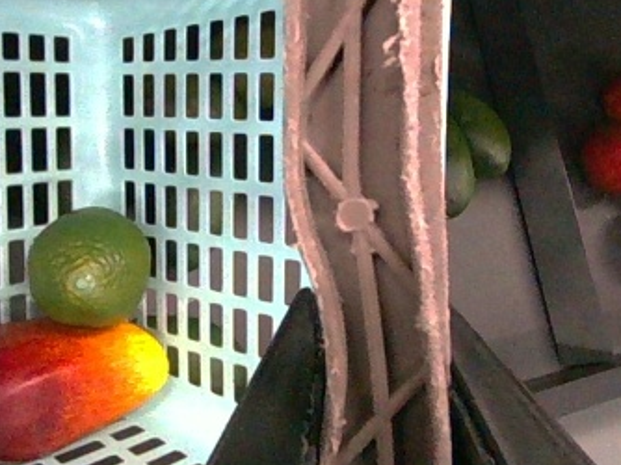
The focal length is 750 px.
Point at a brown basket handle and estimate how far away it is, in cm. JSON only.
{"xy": [370, 86], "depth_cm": 7.5}
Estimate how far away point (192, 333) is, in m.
0.360
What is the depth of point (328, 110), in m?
0.078
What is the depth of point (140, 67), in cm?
36.5
